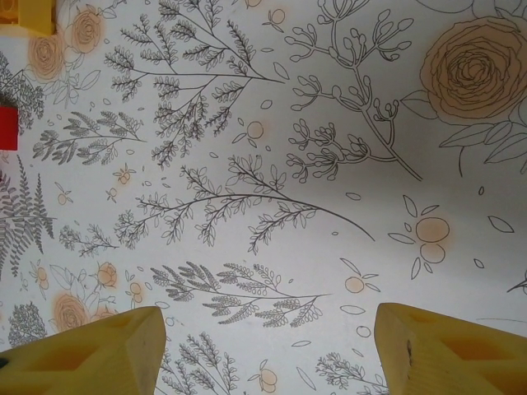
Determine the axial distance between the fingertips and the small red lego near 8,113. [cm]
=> I'd say 17.6 centimeters.
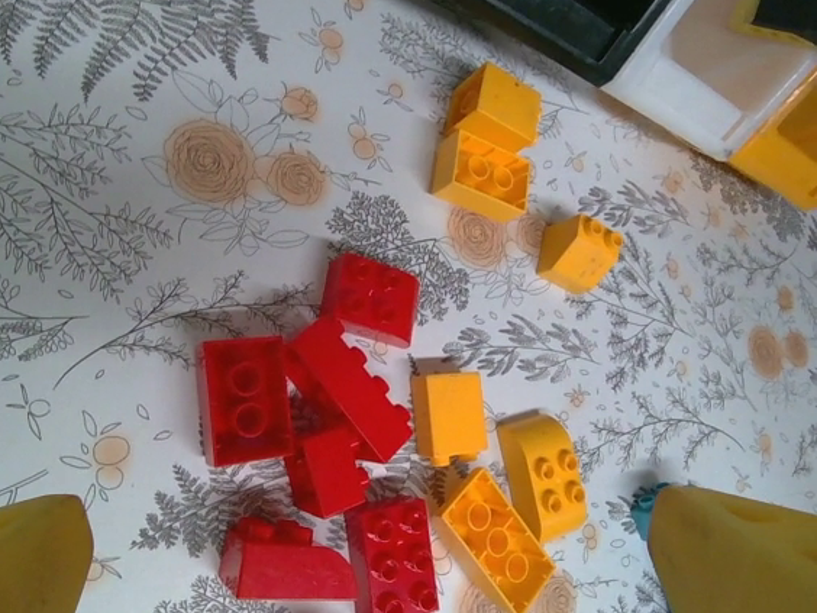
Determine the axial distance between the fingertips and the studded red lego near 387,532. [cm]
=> I'd say 10.3 centimeters.
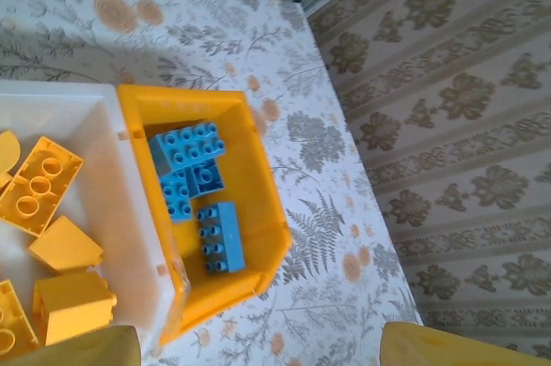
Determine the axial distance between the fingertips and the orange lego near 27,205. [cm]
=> I'd say 14.5 centimeters.
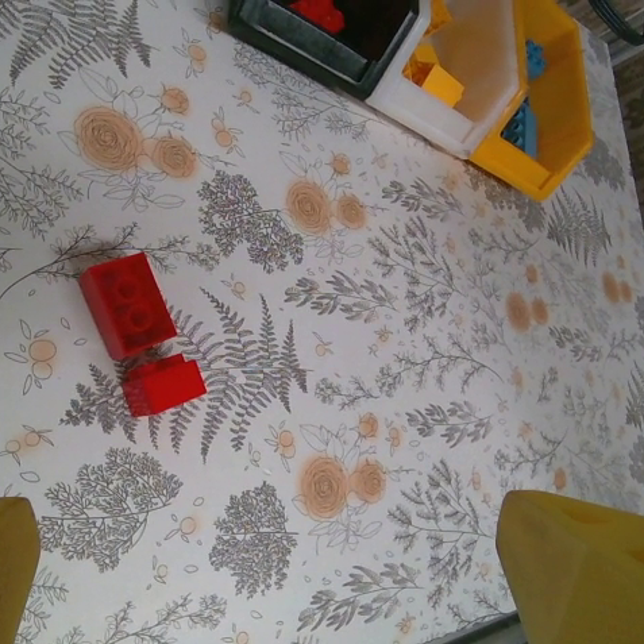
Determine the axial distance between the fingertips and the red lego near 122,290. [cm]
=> I'd say 18.0 centimeters.
